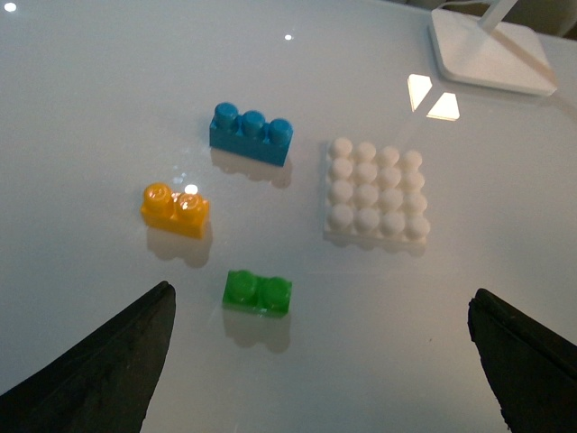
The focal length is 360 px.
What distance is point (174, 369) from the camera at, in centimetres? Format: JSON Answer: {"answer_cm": 32.8}
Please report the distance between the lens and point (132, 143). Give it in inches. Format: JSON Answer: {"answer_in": 16.6}
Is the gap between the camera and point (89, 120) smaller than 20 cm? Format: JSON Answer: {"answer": false}
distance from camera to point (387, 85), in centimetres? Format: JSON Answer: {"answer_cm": 54.7}
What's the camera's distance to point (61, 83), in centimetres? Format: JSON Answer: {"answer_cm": 44.1}
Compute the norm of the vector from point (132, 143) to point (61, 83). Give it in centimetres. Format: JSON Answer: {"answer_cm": 12.7}
